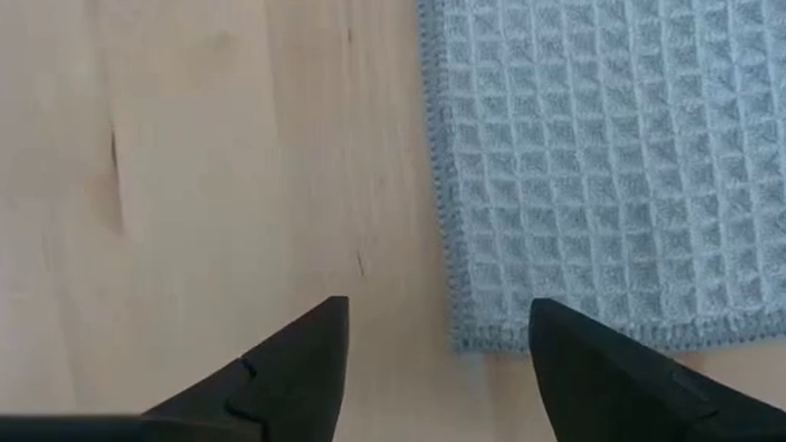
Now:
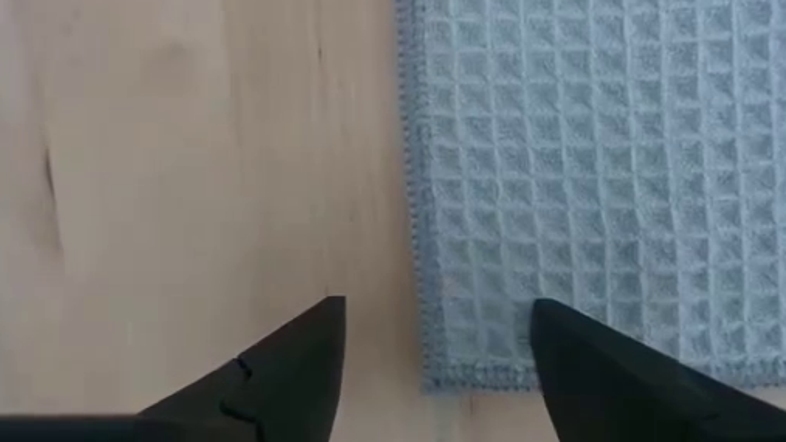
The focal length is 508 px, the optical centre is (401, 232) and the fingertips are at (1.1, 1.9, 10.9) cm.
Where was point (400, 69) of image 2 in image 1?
[423, 57]
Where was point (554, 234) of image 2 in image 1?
[569, 201]
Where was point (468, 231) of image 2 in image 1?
[490, 201]
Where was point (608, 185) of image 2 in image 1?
[618, 152]
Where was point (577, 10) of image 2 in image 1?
out of view
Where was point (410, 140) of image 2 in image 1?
[433, 120]
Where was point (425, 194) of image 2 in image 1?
[449, 168]
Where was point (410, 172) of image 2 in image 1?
[434, 149]
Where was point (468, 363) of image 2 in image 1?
[495, 325]
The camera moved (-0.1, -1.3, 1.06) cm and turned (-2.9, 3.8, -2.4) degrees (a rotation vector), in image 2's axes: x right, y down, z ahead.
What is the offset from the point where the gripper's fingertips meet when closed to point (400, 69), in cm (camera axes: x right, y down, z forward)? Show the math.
Match in image 1: (423, 57)
Lens distortion: small
Without the rotation = (423, 57) rotated by (2.9, -3.8, 2.4) degrees = (397, 28)
Parallax in y = 28 - 69 = -41 px
Pixels from centre = 28 - 232 = -204 px
Depth = (focal length * move down - pixels from centre * move ahead) / parallax = (508 * (-1.3) - (-204) * 1.06) / (-41) = (-660.4 - (-216.24)) / (-41) = -444.16 / (-41) = 10.8 cm
Right of the camera = (x - centre x) * depth / focal length = (400 - 401) * 10.8 / 508 = 0.0 cm
Down from the camera = (y - centre y) * depth / focal length = (69 - 232) * 10.8 / 508 = -3.5 cm
From the fingertips = (right, down, depth) - fingertips = (0.0, -3.5, 10.8) - (1.1, 1.9, 10.9) = (-1.1, -5.4, -0.1) cm
Between the fingers? no
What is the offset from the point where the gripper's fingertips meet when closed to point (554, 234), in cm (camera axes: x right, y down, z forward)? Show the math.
Match in image 1: (569, 201)
Lens distortion: small
Without the rotation = (569, 201) rotated by (2.9, -3.8, 2.4) degrees = (535, 182)
Parallax in y = 182 - 234 = -52 px
Pixels from centre = 182 - 232 = -50 px
Depth = (focal length * move down - pixels from centre * move ahead) / parallax = (508 * (-1.3) - (-50) * 1.06) / (-52) = (-660.4 - (-53)) / (-52) = -607.4 / (-52) = 11.7 cm
Right of the camera = (x - centre x) * depth / focal length = (554 - 401) * 11.7 / 508 = 3.5 cm
Down from the camera = (y - centre y) * depth / focal length = (234 - 232) * 11.7 / 508 = 0.0 cm
From the fingertips = (right, down, depth) - fingertips = (3.5, 0.0, 11.7) - (1.1, 1.9, 10.9) = (2.4, -1.9, 0.8) cm
Between the fingers? maybe
